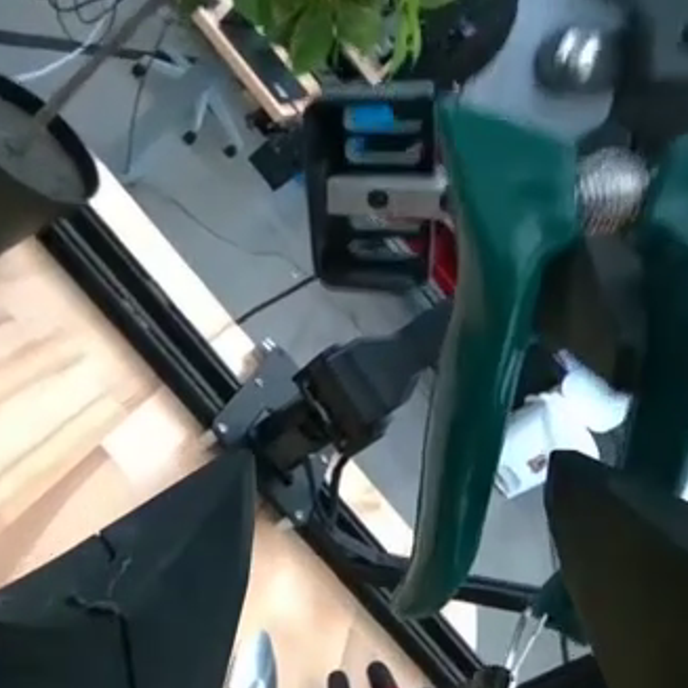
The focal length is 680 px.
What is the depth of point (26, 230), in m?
0.504
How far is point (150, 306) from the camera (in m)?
0.646
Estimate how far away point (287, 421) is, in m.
0.621
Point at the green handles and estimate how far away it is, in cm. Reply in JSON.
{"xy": [476, 405], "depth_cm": 10.9}
